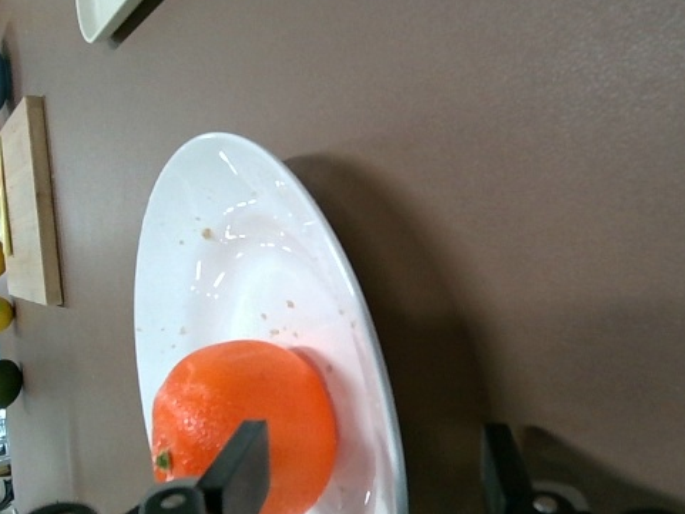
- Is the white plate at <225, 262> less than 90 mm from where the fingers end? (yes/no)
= no
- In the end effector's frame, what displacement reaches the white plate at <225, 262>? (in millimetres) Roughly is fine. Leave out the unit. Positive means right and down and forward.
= [-77, -42, 103]
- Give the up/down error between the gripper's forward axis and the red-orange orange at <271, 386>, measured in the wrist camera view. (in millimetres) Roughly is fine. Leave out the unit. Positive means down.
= -6
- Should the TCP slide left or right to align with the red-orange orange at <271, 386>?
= left
